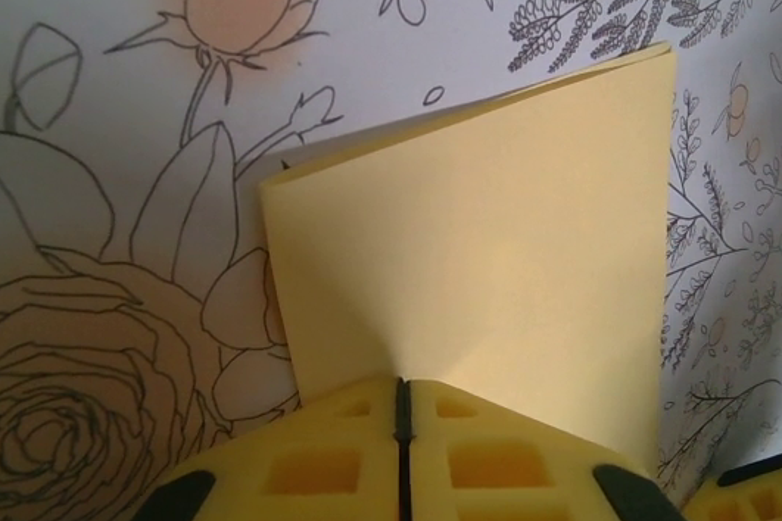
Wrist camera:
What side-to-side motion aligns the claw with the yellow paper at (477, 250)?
0.013 meters to the right

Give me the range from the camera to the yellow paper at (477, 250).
0.099 meters

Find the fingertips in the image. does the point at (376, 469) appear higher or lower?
lower

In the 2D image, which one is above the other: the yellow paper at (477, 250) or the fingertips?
the yellow paper at (477, 250)

